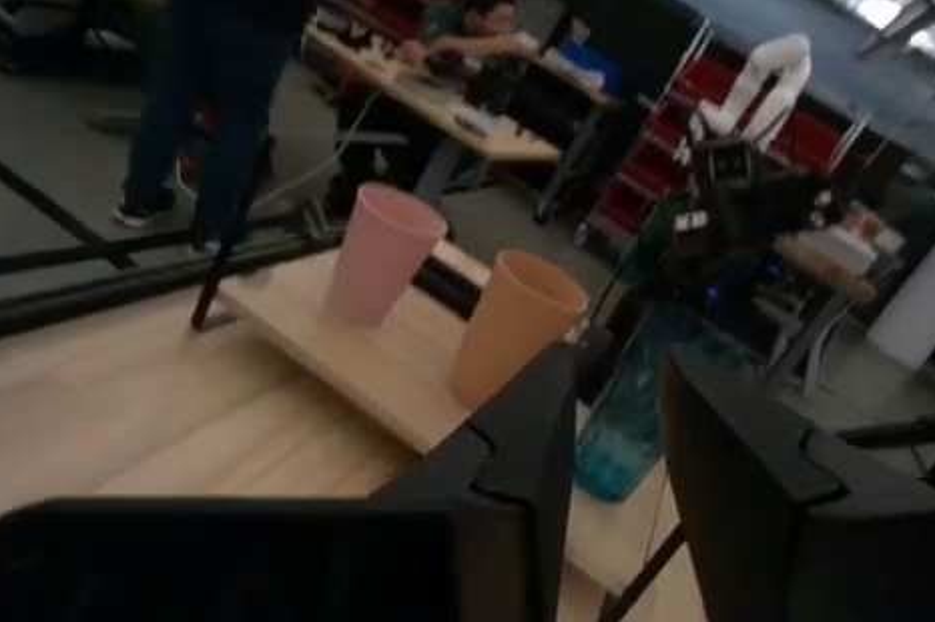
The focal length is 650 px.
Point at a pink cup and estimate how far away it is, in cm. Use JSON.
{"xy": [394, 231], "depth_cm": 53.4}
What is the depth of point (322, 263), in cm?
64.0
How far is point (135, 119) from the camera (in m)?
2.69
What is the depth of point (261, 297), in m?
0.54
